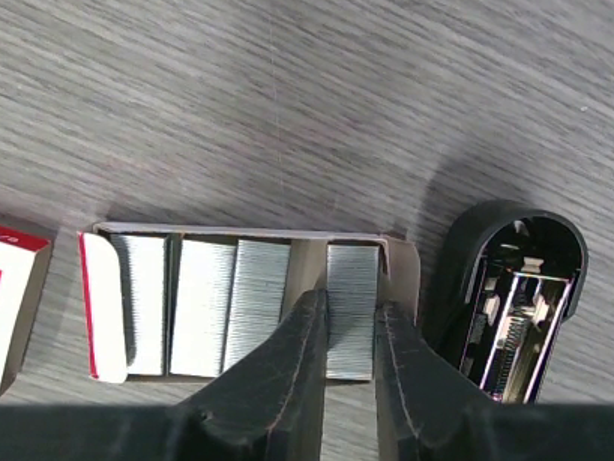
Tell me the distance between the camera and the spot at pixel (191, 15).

13.0cm

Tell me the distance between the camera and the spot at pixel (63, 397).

15.7cm

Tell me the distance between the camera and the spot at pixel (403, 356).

10.0cm

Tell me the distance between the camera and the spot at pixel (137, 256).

14.0cm

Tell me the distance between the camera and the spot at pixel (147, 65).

13.3cm

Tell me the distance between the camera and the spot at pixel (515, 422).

3.2cm

